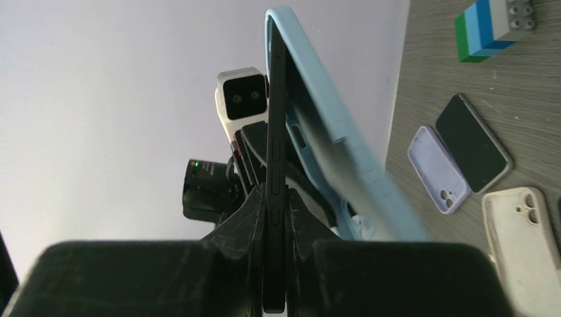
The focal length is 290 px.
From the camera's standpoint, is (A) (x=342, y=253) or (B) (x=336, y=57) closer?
(A) (x=342, y=253)

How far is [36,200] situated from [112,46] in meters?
0.42

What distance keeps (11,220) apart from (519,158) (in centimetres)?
102.5

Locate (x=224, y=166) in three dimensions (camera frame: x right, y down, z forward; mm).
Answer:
(-66, 8, 328)

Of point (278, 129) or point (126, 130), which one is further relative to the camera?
point (126, 130)

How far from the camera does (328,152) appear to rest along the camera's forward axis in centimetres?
14.9

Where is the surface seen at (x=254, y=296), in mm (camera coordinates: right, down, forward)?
(-6, 29, 60)

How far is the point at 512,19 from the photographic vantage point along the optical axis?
31.9cm

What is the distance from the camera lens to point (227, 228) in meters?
0.09

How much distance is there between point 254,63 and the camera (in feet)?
2.09

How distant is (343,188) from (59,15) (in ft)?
2.28

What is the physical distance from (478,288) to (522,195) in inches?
15.75

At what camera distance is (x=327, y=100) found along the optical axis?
0.12 meters

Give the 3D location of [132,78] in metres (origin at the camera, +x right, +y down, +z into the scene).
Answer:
(-0.325, -0.175, 0.617)

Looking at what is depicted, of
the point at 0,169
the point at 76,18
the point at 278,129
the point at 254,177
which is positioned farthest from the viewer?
the point at 0,169

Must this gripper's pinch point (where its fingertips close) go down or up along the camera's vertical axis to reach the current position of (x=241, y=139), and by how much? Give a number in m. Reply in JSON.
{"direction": "up", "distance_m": 0.035}

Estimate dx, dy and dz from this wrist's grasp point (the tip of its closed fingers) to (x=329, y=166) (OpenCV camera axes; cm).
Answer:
(3.0, -1.3, 1.1)

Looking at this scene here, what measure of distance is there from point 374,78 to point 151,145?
0.55 meters

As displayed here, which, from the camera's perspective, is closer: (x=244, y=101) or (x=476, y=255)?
(x=476, y=255)

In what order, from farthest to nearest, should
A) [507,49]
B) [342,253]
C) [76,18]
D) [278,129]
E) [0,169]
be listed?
[0,169] > [76,18] > [507,49] > [278,129] > [342,253]

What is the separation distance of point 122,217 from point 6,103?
1.132 ft

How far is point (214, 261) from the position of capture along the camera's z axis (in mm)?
33

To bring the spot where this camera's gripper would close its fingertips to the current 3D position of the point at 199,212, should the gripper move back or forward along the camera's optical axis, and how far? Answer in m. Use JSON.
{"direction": "forward", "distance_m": 0.177}

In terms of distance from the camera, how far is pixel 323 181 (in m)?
0.18

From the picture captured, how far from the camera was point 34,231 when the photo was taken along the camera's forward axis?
0.71 meters

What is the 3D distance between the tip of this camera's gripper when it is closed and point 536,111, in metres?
0.34

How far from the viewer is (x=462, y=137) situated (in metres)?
0.42
